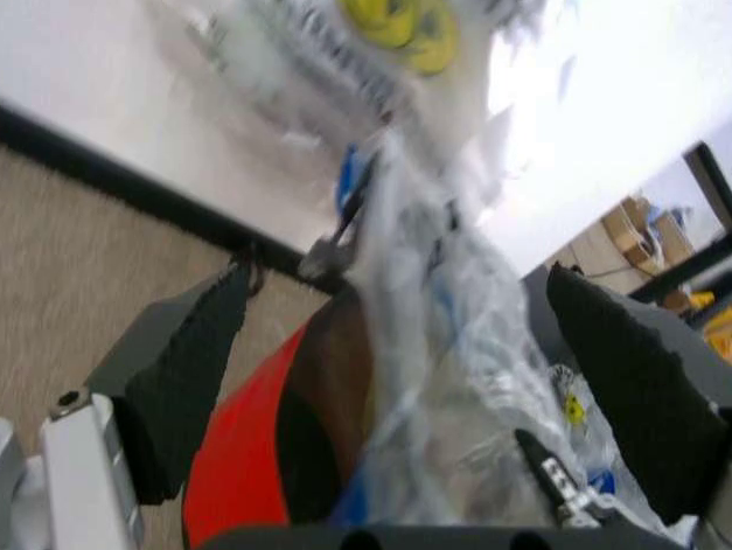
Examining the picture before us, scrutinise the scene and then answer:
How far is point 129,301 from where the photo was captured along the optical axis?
0.448 metres

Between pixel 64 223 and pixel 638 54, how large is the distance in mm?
703

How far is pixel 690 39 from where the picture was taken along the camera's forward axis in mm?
464

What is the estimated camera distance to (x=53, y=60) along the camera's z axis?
0.391 m

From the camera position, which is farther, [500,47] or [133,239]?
[133,239]

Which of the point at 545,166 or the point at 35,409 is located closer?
the point at 35,409

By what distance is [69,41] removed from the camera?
381 mm

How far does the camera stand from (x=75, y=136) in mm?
448

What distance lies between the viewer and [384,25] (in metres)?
0.357

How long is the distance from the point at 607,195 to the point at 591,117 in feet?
0.539

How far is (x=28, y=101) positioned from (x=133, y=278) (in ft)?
0.583

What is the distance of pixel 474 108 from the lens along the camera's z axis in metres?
0.367

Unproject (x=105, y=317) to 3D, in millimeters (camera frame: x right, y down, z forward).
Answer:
(-293, 36, 425)

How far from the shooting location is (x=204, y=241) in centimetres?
54.8

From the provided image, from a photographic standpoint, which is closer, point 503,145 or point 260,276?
point 503,145

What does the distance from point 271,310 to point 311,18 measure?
0.344 metres

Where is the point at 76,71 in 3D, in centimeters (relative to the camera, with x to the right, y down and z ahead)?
(-30.8, -16.2, 40.0)
